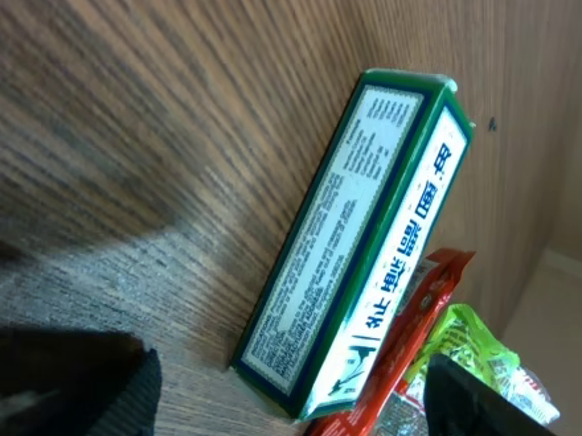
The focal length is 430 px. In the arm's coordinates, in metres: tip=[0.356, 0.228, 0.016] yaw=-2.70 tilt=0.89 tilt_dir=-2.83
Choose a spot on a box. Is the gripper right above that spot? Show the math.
Box: pixel (308, 348)
Where the gripper would land: (212, 320)
Gap right in the picture ~ 0.015 m
Gap up in the picture ~ -0.008 m
Picture right, in the arm's axes = (cos(yaw), sin(yaw)) = (cos(-2.70), sin(-2.70)) = (-0.904, -0.427)
Picture up, in the arm's axes = (-sin(yaw), cos(yaw)) = (0.427, -0.904)
Move = gap right * picture right + gap up * picture up = 0.015 * (-0.904, -0.427) + (-0.008) * (0.427, -0.904) = (-0.017, 0.001) m
New position = tip + move = (0.356, 0.228) + (-0.017, 0.001) = (0.339, 0.229) m
Distance to move = sqrt((-0.017)**2 + 0.001**2) = 0.017 m
Lined up (within 0.02 m)? 0.017 < 0.02, so yes
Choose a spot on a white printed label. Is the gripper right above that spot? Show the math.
White printed label: pixel (304, 287)
Where the gripper would land: (212, 320)
Gap right in the picture ~ 0.023 m
Gap up in the picture ~ 0.002 m
Picture right, in the arm's axes = (cos(yaw), sin(yaw)) = (cos(-2.70), sin(-2.70)) = (-0.904, -0.427)
Picture up, in the arm's axes = (-sin(yaw), cos(yaw)) = (0.427, -0.904)
Move = gap right * picture right + gap up * picture up = 0.023 * (-0.904, -0.427) + 0.002 * (0.427, -0.904) = (-0.020, -0.012) m
New position = tip + move = (0.356, 0.228) + (-0.020, -0.012) = (0.336, 0.216) m
Distance to move = sqrt((-0.020)**2 + (-0.012)**2) = 0.023 m
Lined up (within 0.02 m)? 0.023 >= 0.02, so no
